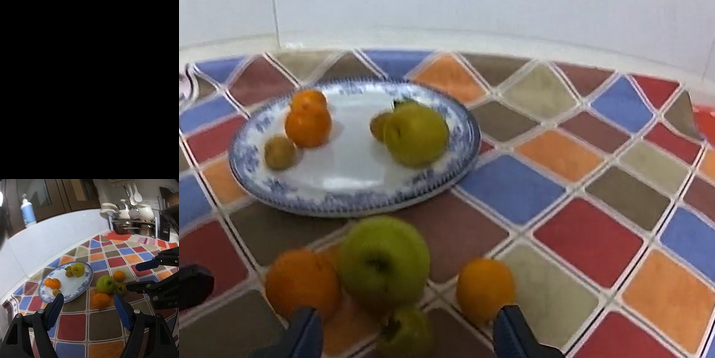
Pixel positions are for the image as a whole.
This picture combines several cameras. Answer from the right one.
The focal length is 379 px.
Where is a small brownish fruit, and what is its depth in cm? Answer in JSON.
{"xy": [280, 152], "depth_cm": 28.8}
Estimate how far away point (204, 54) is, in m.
0.410
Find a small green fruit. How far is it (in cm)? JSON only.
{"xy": [405, 334], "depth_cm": 17.1}
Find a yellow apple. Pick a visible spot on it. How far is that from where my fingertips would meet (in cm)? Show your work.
Where the fingertips would meet: pixel (411, 314), depth ~ 12.9 cm
Yellow apple: pixel (418, 133), depth ~ 27.7 cm
Ahead = object depth - fingertip depth = 27.7 - 12.9 = 14.8 cm
Right of the fingertips ~ 0.6 cm
Down from the fingertips ~ -9.3 cm
Distance = sqrt(ahead**2 + right**2 + down**2) = sqrt(14.8**2 + 0.6**2 + (-9.3)**2) = 17.5 cm
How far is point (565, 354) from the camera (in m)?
0.186
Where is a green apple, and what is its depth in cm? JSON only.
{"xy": [384, 261], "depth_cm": 18.4}
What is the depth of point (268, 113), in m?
0.355
